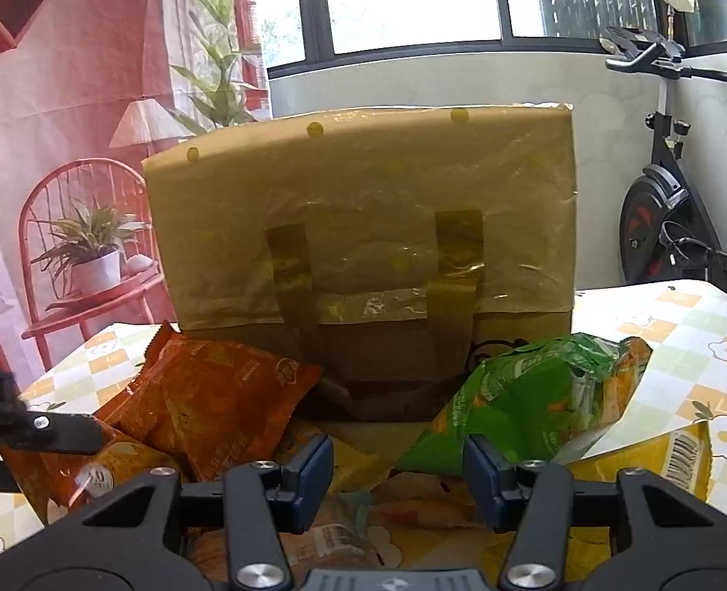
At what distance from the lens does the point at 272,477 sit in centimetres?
9.3

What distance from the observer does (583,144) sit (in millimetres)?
1472

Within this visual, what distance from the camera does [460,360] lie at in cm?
28.9

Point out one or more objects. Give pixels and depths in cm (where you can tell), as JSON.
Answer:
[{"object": "green packet", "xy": [528, 396]}, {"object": "bag", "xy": [362, 218], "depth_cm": 27.3}, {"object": "exercise bike", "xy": [664, 218]}, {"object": "yellow packet", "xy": [658, 458]}]

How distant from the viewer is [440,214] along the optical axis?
26.3 centimetres

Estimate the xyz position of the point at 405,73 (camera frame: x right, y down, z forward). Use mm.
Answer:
(137, -792, 1495)

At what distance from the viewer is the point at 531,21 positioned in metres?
1.489

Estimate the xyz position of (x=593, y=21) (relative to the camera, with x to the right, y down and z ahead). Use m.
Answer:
(0.909, -1.145, 1.467)

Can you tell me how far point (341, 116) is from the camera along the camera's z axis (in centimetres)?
25.6

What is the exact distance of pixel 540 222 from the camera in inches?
9.96

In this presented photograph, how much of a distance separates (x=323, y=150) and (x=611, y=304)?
0.372 meters

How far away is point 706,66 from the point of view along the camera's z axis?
3.431 ft

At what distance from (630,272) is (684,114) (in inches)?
23.81

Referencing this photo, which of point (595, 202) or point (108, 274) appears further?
point (595, 202)

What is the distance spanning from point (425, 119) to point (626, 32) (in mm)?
1381

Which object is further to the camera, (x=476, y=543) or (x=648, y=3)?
(x=648, y=3)

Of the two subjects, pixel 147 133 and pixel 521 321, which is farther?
pixel 147 133

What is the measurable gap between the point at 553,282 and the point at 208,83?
124.7 cm
